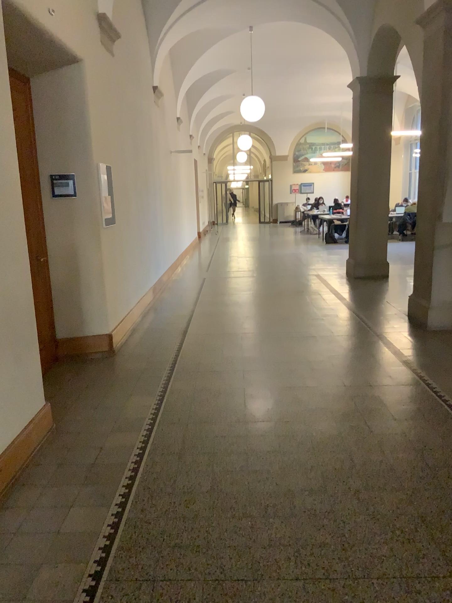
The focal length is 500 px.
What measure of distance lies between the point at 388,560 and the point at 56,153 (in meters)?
4.03

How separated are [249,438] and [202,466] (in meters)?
0.43

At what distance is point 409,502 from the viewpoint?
247 centimetres

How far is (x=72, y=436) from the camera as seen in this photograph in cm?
322

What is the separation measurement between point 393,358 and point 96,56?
3928 mm

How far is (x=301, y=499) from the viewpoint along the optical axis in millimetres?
2512

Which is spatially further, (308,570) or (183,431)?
(183,431)

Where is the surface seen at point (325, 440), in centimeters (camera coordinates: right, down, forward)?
(62, 90, 310)

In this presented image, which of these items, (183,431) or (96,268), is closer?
(183,431)

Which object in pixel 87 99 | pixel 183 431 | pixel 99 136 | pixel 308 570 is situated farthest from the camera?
pixel 99 136

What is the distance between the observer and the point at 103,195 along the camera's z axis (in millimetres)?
4746

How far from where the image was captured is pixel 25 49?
11.8ft

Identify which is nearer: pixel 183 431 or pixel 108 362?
pixel 183 431

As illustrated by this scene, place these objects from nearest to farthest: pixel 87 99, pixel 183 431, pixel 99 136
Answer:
1. pixel 183 431
2. pixel 87 99
3. pixel 99 136

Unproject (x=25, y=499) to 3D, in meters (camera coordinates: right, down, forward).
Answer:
(-1.02, 1.05, 2.57)

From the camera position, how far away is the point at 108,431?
3.29 metres

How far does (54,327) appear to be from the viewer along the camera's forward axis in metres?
4.77

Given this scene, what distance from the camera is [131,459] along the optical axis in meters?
2.94

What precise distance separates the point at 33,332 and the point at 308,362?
7.94 ft

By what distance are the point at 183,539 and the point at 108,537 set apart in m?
0.35

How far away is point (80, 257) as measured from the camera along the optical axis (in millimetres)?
4699

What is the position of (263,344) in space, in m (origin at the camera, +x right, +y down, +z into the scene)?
(0.38, 0.49, 4.98)

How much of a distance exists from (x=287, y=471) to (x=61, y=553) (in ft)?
4.00
